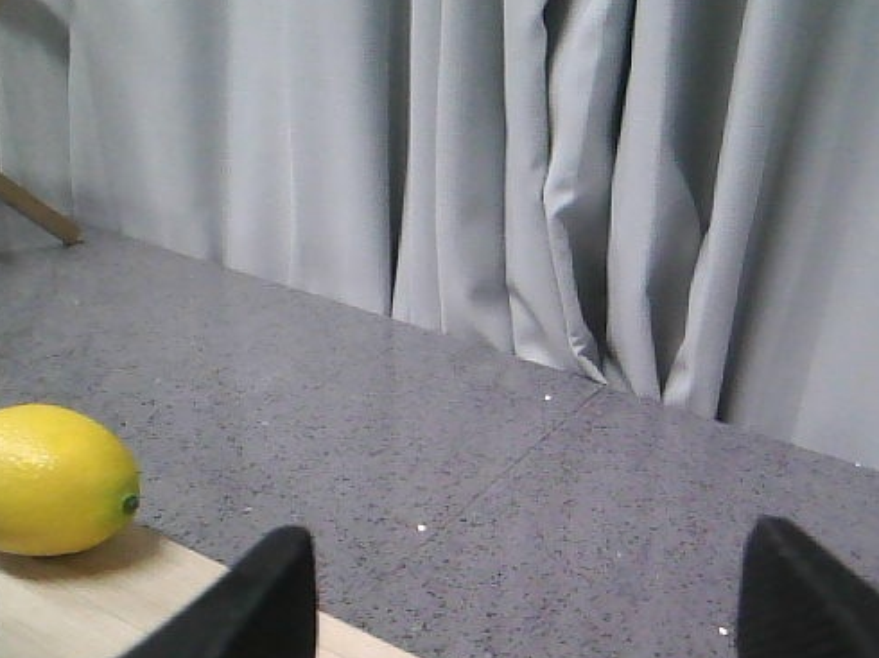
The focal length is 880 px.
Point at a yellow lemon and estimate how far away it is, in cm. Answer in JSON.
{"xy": [51, 484], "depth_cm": 36.1}
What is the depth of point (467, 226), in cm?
66.3
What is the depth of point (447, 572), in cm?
43.9
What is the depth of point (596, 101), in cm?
57.1
